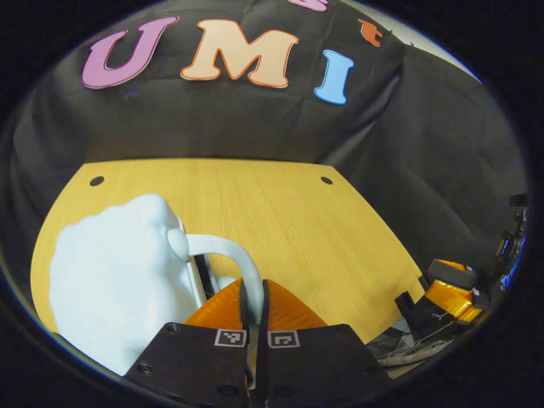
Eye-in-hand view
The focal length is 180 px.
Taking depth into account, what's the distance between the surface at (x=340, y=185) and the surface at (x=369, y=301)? Approximately 53.4 cm.
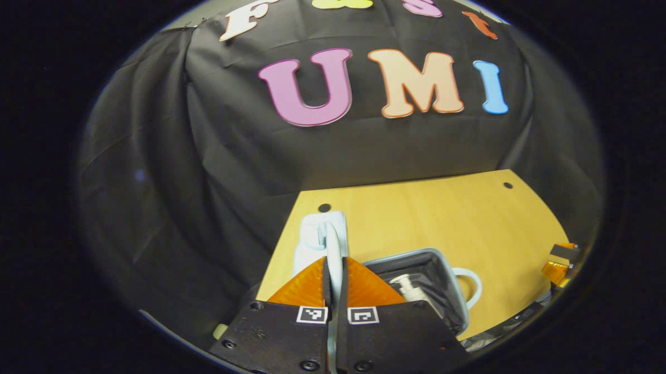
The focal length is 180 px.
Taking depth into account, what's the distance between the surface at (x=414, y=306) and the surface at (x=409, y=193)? Approximately 65.9 cm.
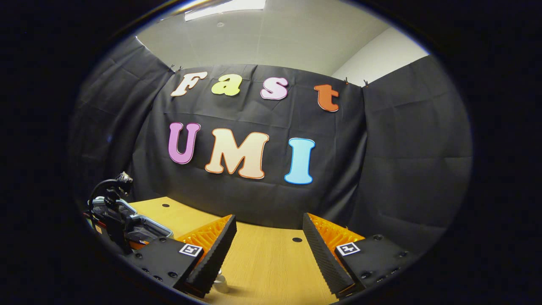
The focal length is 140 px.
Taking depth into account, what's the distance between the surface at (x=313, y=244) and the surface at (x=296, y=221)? Approximately 78.8 cm.
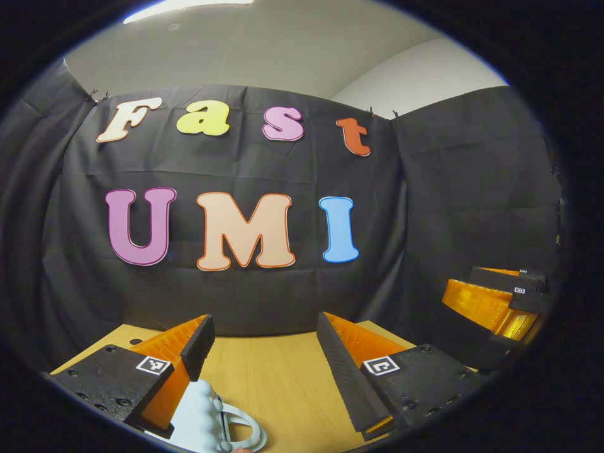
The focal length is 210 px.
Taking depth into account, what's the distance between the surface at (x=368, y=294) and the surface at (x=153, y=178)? Approximately 99.9 cm.
